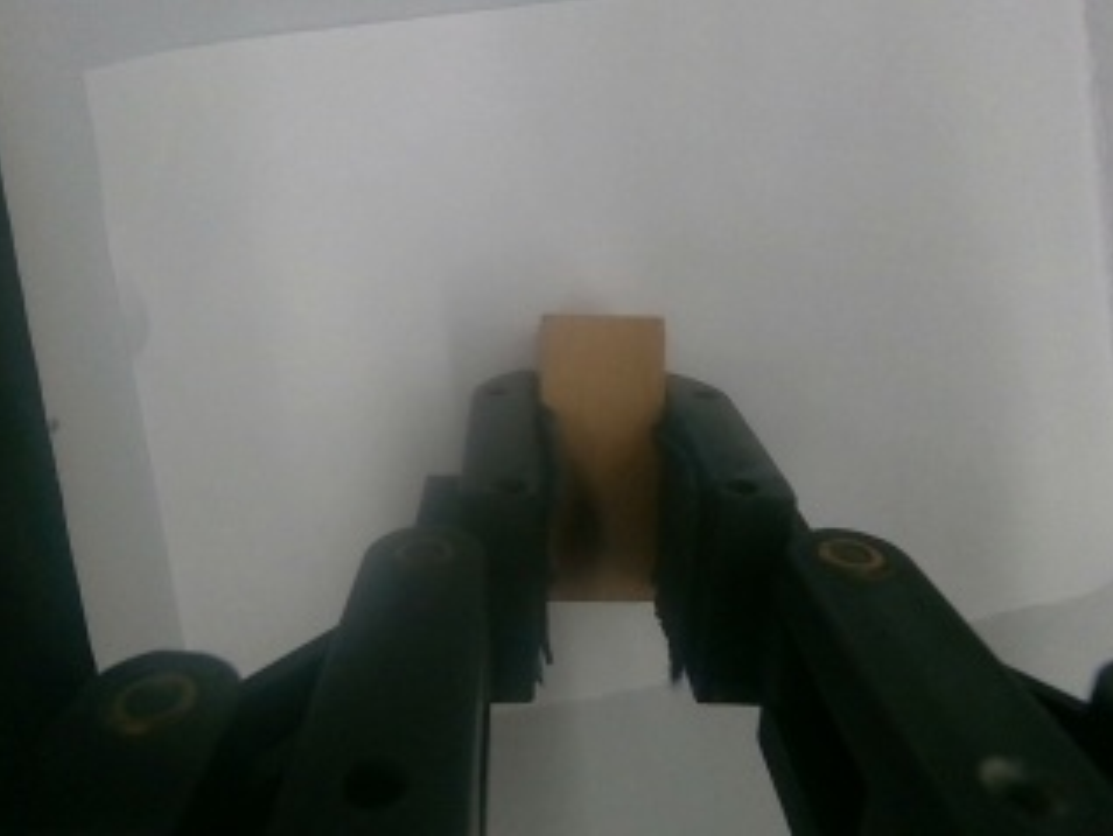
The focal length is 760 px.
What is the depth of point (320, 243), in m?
0.11
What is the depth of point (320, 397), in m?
0.11
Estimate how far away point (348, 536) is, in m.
0.11
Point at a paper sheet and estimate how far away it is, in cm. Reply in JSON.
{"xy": [792, 173], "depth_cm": 11.3}
